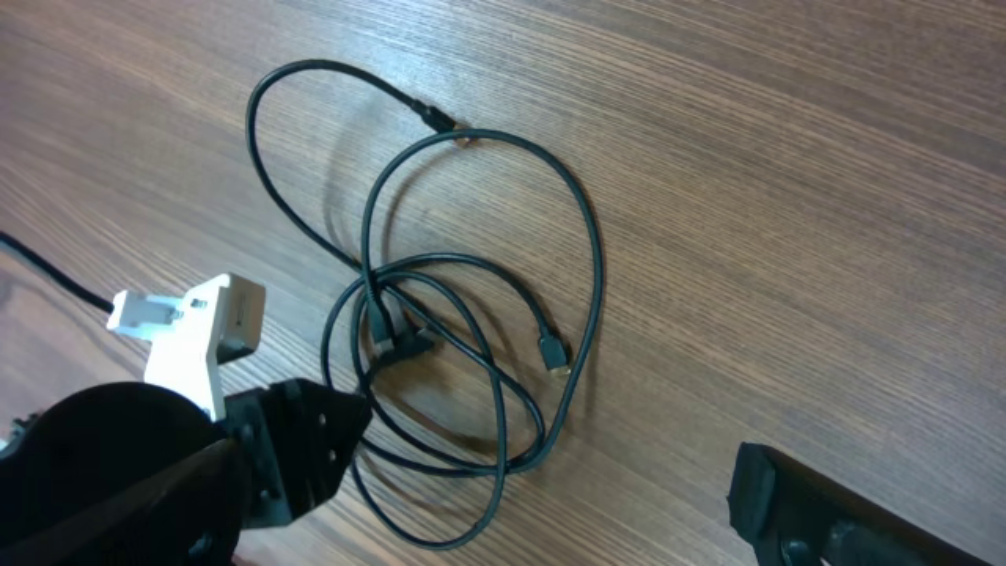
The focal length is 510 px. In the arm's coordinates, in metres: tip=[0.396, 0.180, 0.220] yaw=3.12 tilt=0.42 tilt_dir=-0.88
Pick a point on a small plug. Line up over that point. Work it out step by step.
Small plug: at (550, 345)
Going straight down, the gripper lands at: (604, 298)
Gap right in the picture: about -0.031 m
Gap up in the picture: about -0.031 m
Picture right, in the arm's axes = (cos(yaw), sin(yaw)) = (cos(3.12), sin(3.12)) = (-1.000, 0.022)
Picture up, in the arm's axes = (-sin(yaw), cos(yaw)) = (-0.022, -1.000)
Move = gap right * picture right + gap up * picture up = -0.031 * (-1.000, 0.022) + (-0.031) * (-0.022, -1.000) = (0.032, 0.030) m
Goal = tip + move = (0.396, 0.180) + (0.032, 0.030) = (0.428, 0.210) m
Length of the move = sqrt(0.032^2 + 0.030^2) = 0.044 m
Lined up already (within 0.02 m)? 0.044 >= 0.02, so no
